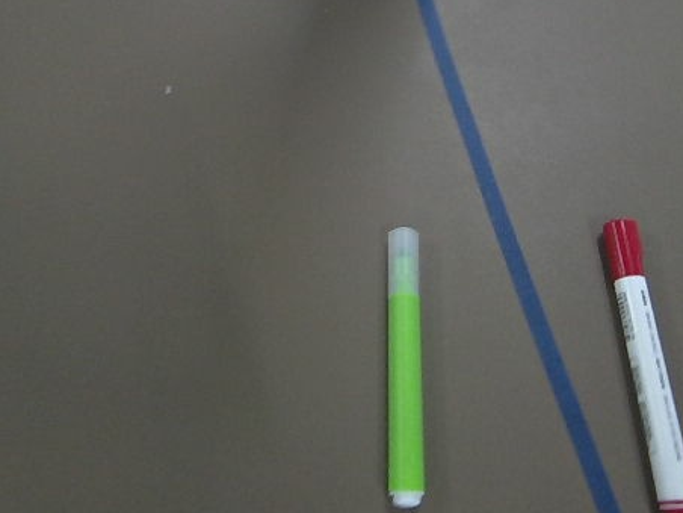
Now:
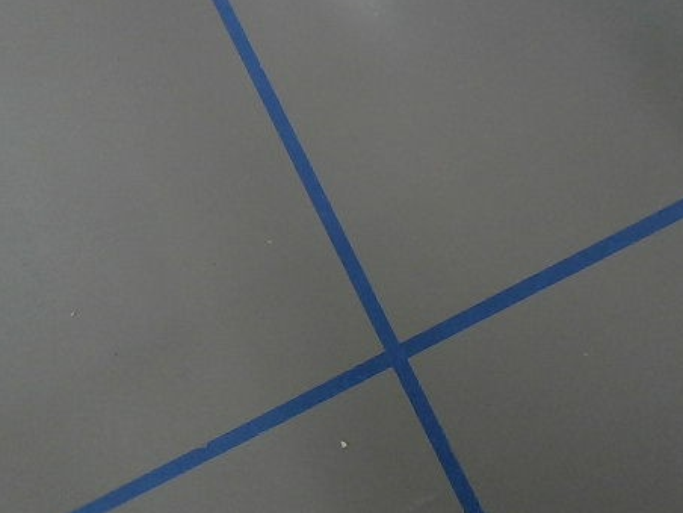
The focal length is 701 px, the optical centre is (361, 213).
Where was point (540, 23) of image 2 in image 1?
[80, 369]
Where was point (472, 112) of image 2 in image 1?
out of view
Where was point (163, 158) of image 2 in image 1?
out of view
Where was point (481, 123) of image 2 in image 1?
out of view
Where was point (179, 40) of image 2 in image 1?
out of view
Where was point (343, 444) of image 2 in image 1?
out of view
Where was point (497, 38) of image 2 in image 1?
[24, 372]
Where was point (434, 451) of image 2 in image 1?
out of view
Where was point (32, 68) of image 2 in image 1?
out of view
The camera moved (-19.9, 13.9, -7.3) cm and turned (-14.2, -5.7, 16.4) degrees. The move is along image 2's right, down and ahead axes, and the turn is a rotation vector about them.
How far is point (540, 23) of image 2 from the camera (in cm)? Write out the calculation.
Match in image 1: (80, 369)
Lens distortion: small
Without the rotation = (80, 369) rotated by (14.2, 5.7, -16.4) degrees = (193, 251)
Shift in x = 193 - 540 = -347 px
Pixels from centre = 193 - 361 = -168 px
Depth = (focal length * move right - pixels from centre * move ahead) / shift = (701 * (-19.9) - (-168) * (-7.3)) / (-347) = (-13949.9 - 1226.4) / (-347) = -15176.3 / (-347) = 43.7 cm
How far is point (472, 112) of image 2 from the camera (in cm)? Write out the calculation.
Match in image 1: out of view, so can't triangulate
Depth by eye: about 43.9 cm
